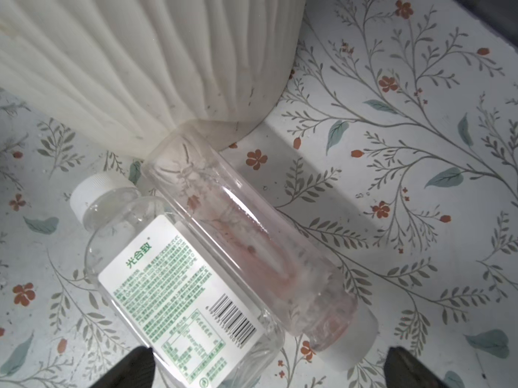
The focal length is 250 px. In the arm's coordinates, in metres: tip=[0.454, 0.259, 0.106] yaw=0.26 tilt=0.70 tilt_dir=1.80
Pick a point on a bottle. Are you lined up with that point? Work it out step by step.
Bottle: at (212, 333)
Spot straight below the gripper: (271, 335)
Offset right in the picture ≈ -0.034 m
Offset up in the picture ≈ 0.001 m
Picture right, in the arm's axes = (cos(yaw), sin(yaw)) = (cos(0.26), sin(0.26)) = (0.966, 0.257)
Picture up, in the arm's axes = (-sin(yaw), cos(yaw)) = (-0.257, 0.966)
Move = offset right × picture right + offset up × picture up = -0.034 × (0.966, 0.257) + 0.001 × (-0.257, 0.966) = (-0.033, -0.008) m
New position = tip + move = (0.454, 0.259) + (-0.033, -0.008) = (0.421, 0.251) m
Length of the move = √((-0.033)² + (-0.008)²) = 0.034 m
Lined up (within 0.02 m)? 0.034 ≥ 0.02, so no
